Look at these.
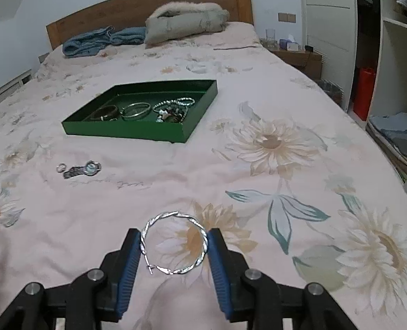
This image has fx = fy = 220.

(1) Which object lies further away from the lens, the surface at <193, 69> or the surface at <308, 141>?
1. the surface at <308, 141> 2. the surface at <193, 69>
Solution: 2. the surface at <193, 69>
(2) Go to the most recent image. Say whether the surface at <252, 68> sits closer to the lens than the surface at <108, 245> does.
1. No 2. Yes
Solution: 1. No
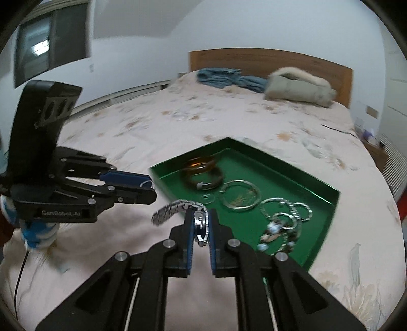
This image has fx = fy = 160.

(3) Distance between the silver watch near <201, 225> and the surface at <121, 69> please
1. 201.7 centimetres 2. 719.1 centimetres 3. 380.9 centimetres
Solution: 1. 201.7 centimetres
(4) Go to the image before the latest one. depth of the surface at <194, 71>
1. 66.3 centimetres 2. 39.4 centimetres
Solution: 1. 66.3 centimetres
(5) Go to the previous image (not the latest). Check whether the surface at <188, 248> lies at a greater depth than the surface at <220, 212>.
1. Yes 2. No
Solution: 2. No
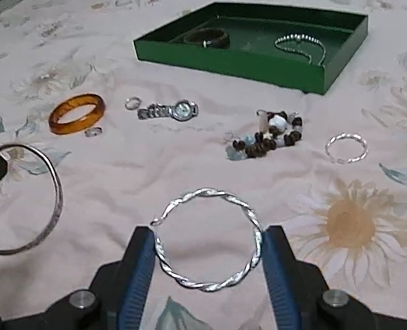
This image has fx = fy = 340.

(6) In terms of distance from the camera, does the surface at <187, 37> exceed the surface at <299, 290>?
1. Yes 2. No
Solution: 1. Yes
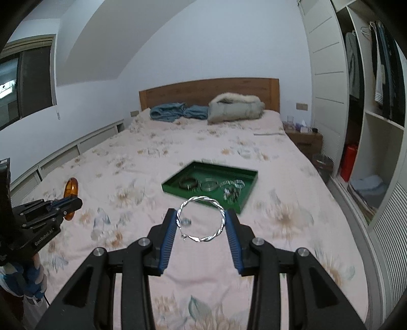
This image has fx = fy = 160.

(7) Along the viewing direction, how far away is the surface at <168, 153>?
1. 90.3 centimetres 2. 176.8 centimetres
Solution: 1. 90.3 centimetres
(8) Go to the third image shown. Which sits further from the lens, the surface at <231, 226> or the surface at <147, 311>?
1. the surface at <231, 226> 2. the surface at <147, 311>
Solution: 1. the surface at <231, 226>
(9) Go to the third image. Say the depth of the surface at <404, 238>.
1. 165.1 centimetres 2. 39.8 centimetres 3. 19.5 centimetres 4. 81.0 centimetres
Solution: 3. 19.5 centimetres
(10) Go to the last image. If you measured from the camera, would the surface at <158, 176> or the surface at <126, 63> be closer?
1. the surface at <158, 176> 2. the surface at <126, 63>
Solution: 1. the surface at <158, 176>
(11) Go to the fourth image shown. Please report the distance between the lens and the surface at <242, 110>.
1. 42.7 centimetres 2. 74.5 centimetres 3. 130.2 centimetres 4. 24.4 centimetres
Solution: 3. 130.2 centimetres
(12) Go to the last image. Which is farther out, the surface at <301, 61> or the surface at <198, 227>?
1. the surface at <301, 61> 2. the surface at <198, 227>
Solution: 1. the surface at <301, 61>
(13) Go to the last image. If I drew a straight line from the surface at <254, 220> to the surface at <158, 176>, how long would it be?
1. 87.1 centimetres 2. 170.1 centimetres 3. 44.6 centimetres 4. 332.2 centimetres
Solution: 3. 44.6 centimetres
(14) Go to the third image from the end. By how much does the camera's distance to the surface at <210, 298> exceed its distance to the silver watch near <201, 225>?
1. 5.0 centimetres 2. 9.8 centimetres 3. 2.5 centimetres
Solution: 3. 2.5 centimetres
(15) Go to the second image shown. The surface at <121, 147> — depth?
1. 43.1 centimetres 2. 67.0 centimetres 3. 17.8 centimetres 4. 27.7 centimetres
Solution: 1. 43.1 centimetres
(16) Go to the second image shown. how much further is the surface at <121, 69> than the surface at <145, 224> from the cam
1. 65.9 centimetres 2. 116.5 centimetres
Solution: 2. 116.5 centimetres
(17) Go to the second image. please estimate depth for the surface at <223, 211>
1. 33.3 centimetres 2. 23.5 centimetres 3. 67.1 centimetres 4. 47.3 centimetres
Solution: 2. 23.5 centimetres
